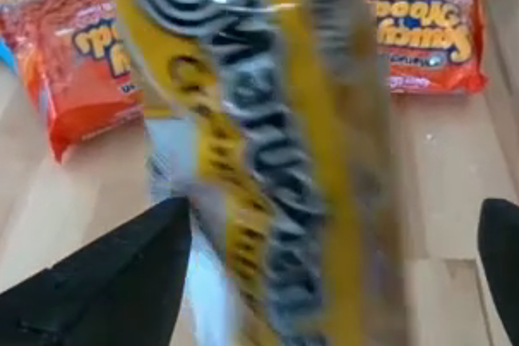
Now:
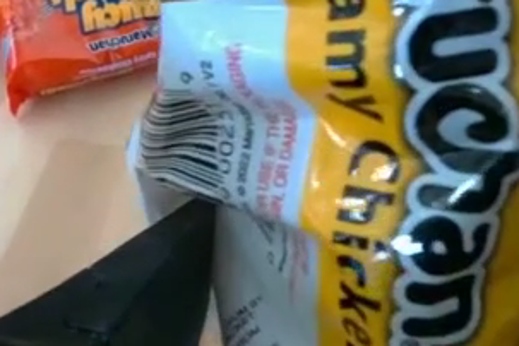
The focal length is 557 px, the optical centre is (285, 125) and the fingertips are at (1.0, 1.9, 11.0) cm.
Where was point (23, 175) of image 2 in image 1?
[73, 223]
